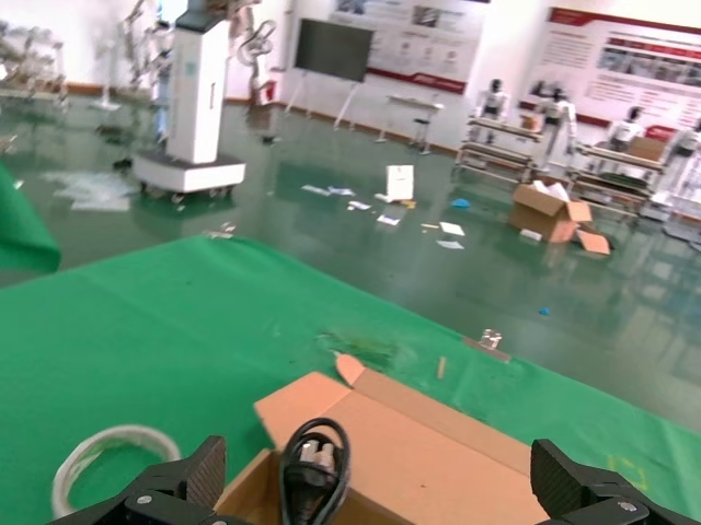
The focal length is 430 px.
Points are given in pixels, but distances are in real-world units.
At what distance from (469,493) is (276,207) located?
300.4 cm

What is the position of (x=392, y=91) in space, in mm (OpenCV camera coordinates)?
(644, -2820, 6928)

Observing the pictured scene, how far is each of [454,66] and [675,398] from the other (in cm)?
578.3

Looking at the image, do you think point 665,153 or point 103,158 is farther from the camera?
point 665,153

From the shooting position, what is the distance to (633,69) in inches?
225.66

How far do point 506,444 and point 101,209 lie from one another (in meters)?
2.685

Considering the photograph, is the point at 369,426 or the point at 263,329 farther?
the point at 263,329

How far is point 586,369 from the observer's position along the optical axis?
2.144 meters

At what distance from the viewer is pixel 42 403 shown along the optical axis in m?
0.399

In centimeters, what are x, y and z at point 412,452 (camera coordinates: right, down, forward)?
(5.9, 18.5, 42.1)

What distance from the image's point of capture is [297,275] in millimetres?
751

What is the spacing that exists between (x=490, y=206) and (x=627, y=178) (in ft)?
7.483

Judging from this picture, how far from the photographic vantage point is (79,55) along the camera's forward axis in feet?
15.850

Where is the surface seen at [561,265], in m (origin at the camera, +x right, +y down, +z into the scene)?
(1.695, 0.000, 3.475)

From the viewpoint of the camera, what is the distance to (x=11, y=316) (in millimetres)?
496

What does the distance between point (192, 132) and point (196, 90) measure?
268 mm

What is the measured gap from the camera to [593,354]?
7.494 ft

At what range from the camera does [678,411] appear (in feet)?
6.569

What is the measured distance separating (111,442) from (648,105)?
7259mm

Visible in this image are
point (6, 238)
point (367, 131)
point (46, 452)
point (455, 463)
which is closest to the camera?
point (46, 452)

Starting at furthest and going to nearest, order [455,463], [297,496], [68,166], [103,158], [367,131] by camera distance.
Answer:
[367,131] → [103,158] → [68,166] → [455,463] → [297,496]

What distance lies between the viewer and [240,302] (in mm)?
631

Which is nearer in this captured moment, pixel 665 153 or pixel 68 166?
pixel 68 166
